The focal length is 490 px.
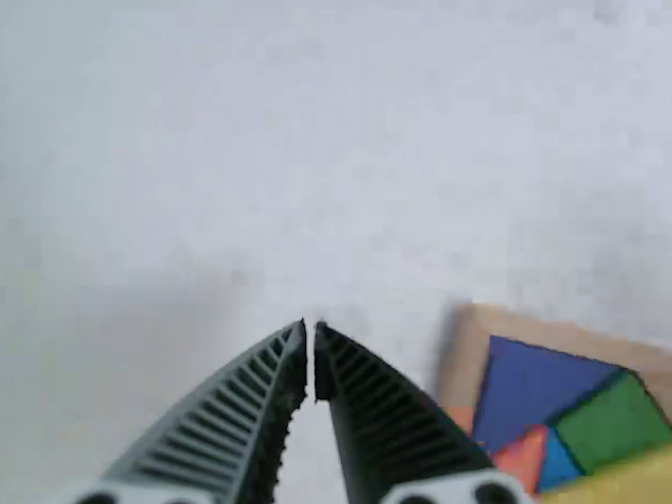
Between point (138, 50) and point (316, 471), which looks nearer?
point (316, 471)

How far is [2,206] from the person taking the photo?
0.187m

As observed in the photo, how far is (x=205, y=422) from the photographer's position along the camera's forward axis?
9.0 cm

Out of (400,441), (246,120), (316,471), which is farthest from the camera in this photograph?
(246,120)

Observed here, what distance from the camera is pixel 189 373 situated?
171 mm

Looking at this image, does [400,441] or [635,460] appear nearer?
[400,441]

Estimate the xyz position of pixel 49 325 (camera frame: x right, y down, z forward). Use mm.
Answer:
(-104, 26, 176)

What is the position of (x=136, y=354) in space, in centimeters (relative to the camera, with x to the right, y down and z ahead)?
(-7.1, 3.6, 17.3)

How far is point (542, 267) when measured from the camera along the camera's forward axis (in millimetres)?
183

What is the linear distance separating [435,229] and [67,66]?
0.529 feet

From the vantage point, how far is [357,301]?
0.179m

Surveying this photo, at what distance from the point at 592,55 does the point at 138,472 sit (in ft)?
0.727

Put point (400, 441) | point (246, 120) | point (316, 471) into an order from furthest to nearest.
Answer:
point (246, 120) > point (316, 471) > point (400, 441)

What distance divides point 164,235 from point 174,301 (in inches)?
0.99

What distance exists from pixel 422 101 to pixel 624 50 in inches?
3.57

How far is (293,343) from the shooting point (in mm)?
117

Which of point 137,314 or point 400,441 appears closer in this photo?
point 400,441

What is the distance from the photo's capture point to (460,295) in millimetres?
180

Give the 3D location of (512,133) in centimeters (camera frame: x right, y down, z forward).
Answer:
(7.0, -4.7, 19.4)

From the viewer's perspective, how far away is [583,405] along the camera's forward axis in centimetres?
17.2

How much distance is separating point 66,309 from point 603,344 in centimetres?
19.5

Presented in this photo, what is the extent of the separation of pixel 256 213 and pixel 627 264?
0.141 meters

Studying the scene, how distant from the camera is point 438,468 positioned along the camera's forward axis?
0.081 m
